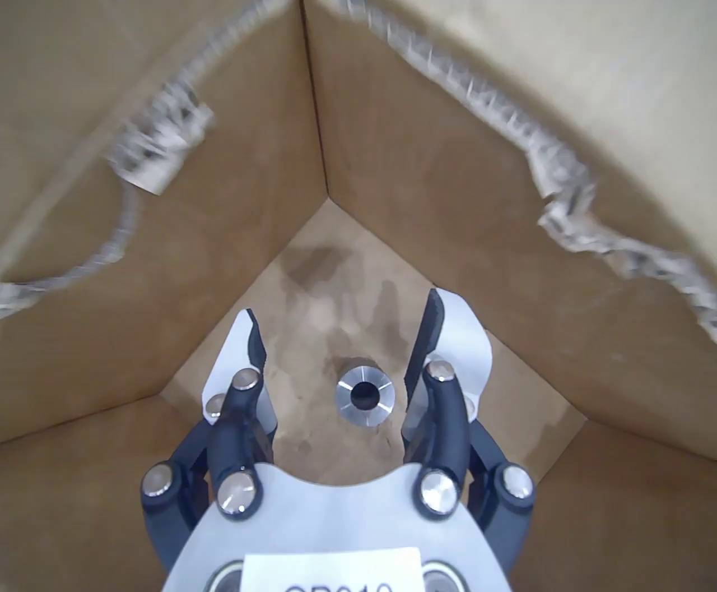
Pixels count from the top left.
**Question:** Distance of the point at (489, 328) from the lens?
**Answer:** about 0.22 m

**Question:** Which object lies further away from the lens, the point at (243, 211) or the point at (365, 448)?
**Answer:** the point at (365, 448)

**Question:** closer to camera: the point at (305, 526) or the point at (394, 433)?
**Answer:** the point at (305, 526)

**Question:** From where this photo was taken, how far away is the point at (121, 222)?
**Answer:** about 0.10 m

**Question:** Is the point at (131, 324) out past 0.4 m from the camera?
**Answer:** no

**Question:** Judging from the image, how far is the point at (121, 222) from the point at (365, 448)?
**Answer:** about 0.22 m

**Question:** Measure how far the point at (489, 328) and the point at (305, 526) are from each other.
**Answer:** about 0.21 m

